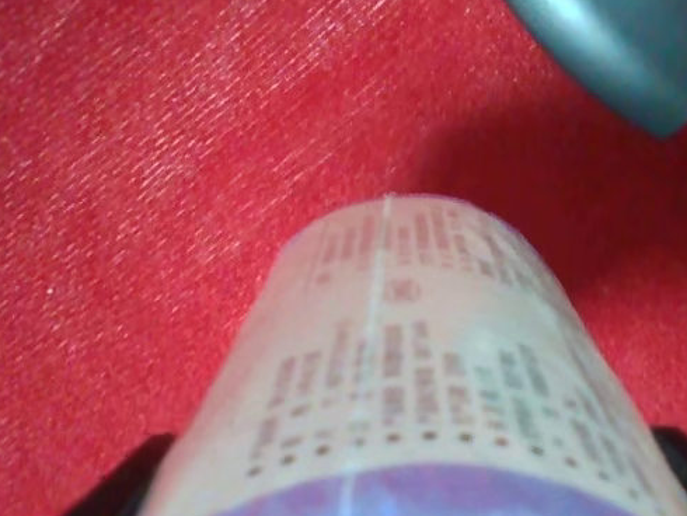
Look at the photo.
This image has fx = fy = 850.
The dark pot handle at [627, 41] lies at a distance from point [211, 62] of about 113 mm.
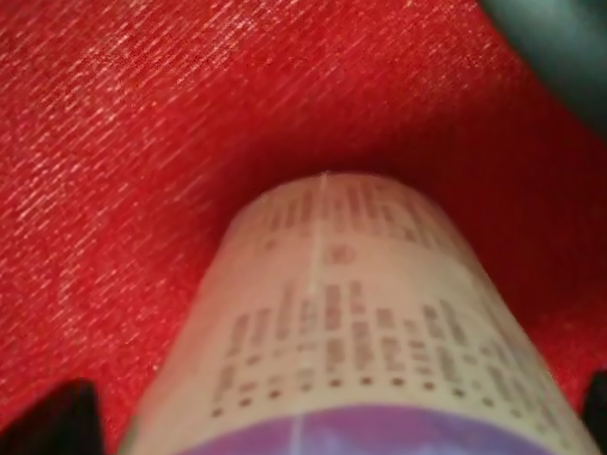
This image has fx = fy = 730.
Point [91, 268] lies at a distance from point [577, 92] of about 117 mm.
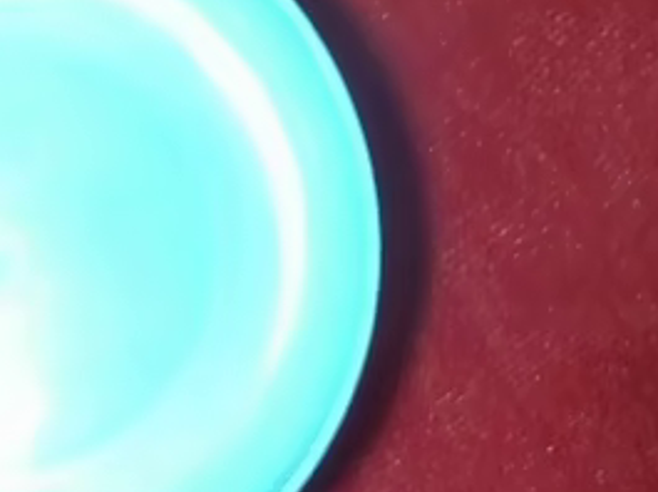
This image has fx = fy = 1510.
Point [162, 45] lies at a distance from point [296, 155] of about 48 mm.
